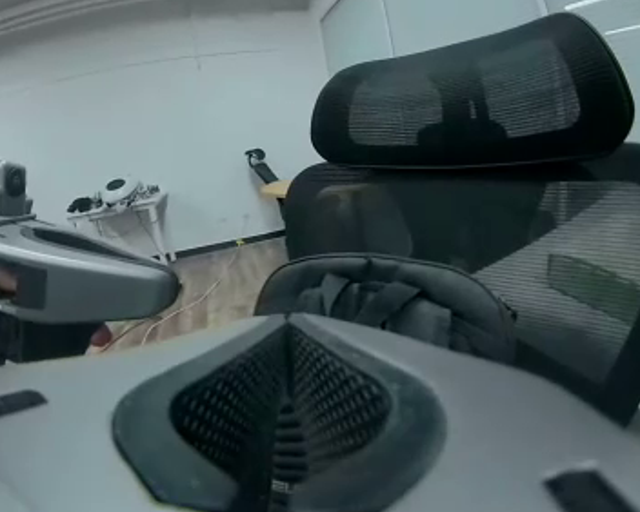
Prompt: Give the pixel coordinates of a chair.
Response: 480,109

Prompt: 0.4 m — is the bag @ 399,298 closer than that to the camera?
Response: Yes.

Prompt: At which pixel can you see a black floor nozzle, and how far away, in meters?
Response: Not in this picture.

Prompt: depth from camera for the surface at 180,160
Response: 2.35 m.

